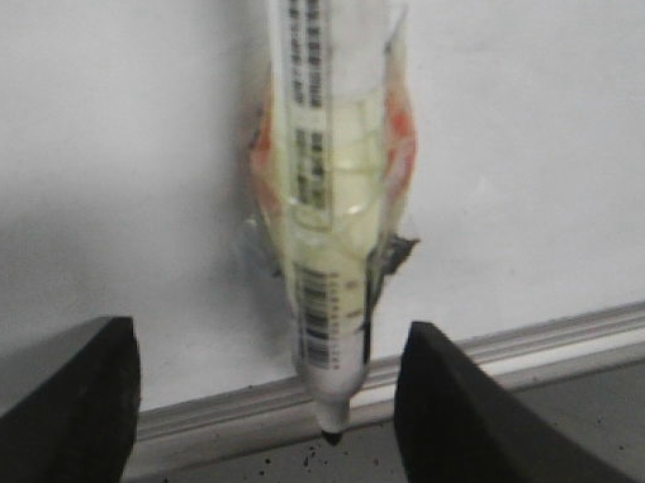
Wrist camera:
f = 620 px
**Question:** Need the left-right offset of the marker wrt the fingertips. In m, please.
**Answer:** 0.008 m right

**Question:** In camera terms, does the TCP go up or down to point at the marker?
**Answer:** up

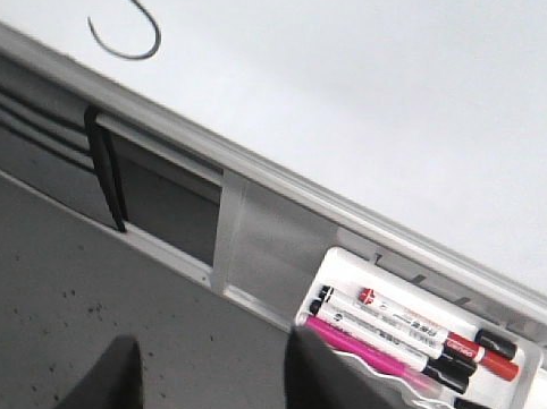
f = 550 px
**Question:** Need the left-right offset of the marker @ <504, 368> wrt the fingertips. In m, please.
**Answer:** 0.248 m right

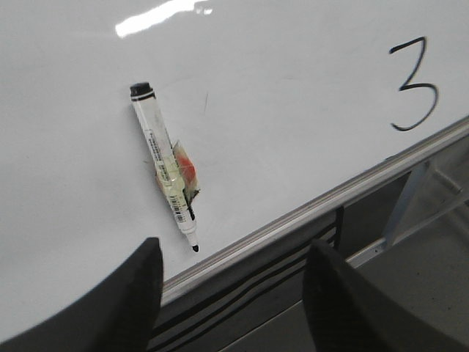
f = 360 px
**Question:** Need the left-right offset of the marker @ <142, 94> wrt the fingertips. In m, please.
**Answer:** 0.057 m left

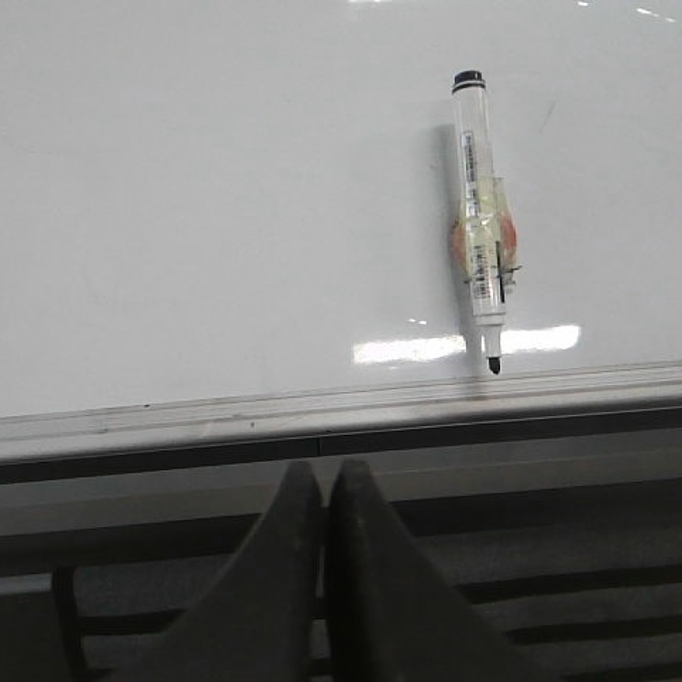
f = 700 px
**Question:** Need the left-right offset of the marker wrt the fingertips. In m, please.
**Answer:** 0.072 m right

